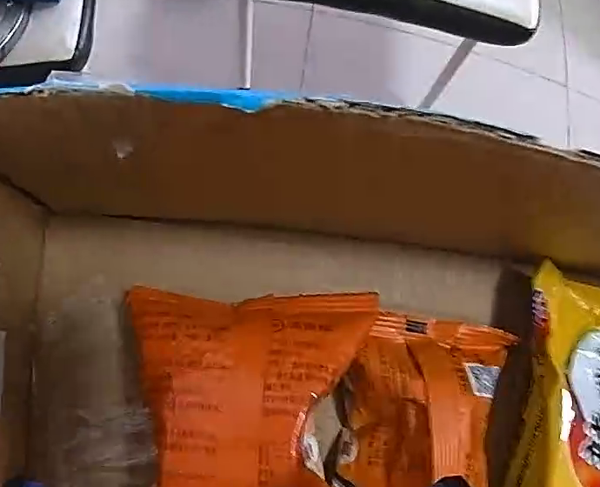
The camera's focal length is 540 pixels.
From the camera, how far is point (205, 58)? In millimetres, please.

Its depth is about 956 mm.

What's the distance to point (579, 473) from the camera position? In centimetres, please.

I'd say 17.2 cm.

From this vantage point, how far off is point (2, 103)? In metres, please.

0.098 m or so.

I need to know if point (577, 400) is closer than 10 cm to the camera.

no

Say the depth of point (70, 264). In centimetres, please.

Point (70, 264) sits about 19.5 cm away.

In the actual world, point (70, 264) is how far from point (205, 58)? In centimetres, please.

I'd say 84.6 cm.

